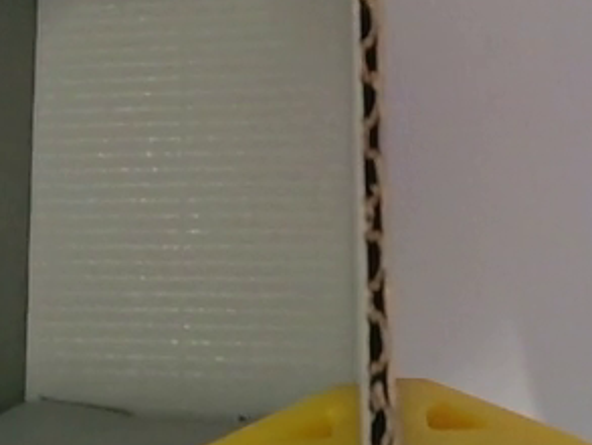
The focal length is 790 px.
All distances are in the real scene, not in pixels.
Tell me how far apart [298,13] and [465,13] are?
0.07 metres

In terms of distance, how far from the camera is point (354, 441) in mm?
81

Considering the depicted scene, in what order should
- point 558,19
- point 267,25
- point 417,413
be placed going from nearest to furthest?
point 417,413, point 267,25, point 558,19

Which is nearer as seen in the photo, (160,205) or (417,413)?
(417,413)

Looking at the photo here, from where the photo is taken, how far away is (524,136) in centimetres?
24.3

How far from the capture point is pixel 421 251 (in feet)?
0.81

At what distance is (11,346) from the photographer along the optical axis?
21.4 cm

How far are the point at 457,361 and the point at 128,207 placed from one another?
0.11 m

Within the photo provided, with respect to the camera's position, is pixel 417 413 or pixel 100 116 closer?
pixel 417 413

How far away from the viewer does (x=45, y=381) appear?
216mm

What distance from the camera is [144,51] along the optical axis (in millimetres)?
210

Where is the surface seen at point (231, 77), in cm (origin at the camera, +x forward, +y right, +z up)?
(20.5, -1.7, 3.8)

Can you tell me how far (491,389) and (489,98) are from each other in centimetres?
9.0

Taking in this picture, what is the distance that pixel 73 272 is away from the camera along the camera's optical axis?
21.5 centimetres

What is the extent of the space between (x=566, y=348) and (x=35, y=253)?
15.7cm

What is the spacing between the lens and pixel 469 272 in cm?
24.5

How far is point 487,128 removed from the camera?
0.800 ft

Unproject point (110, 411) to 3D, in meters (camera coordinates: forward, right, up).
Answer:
(0.210, -0.046, -0.047)

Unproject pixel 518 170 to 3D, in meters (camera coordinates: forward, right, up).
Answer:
(0.243, 0.070, 0.016)

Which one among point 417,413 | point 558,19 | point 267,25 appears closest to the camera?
point 417,413

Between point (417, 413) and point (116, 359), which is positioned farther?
point (116, 359)

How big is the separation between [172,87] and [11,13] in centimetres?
4.7

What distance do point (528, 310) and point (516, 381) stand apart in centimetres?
2.2
